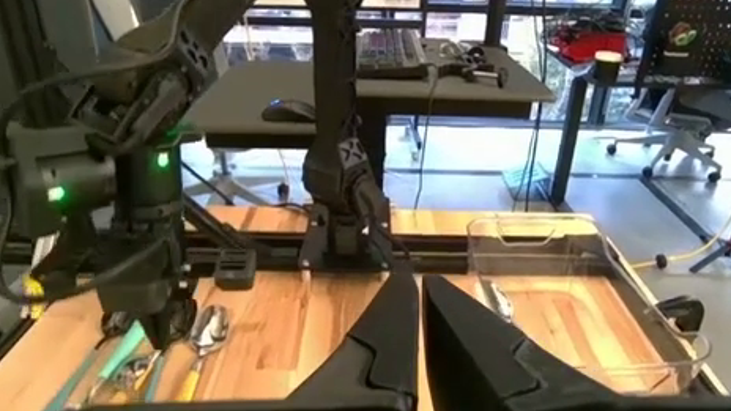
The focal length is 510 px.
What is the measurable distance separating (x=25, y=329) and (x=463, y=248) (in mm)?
558

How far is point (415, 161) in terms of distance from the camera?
10.371 ft

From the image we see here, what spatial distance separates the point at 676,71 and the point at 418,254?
1.91m

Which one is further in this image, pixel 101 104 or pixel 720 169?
pixel 720 169

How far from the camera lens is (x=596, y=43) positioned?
7.709 feet

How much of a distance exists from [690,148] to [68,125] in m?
3.56

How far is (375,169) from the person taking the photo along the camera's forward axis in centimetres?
108.3

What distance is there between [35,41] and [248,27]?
2680 mm

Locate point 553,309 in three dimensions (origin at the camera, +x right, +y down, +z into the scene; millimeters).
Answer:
(239, 132, 638)

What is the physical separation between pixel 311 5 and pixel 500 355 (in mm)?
539

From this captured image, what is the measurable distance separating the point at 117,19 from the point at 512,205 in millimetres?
2572

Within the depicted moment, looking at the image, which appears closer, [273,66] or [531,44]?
[273,66]

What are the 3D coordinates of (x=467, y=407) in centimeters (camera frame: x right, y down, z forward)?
(1.4, 2.8, 7.1)

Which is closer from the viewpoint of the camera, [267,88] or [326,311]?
[326,311]

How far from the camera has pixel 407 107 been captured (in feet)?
3.36

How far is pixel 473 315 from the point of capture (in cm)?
8.2

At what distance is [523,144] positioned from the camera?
3469mm

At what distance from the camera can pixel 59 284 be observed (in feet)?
1.42

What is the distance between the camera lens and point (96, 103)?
1.361ft

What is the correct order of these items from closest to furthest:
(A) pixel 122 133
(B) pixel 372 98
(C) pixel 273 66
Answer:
(A) pixel 122 133 < (B) pixel 372 98 < (C) pixel 273 66

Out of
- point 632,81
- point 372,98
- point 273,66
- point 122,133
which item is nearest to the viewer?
point 122,133

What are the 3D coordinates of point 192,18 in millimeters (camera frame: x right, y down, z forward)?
(-144, -157, 429)

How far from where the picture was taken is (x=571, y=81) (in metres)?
2.44
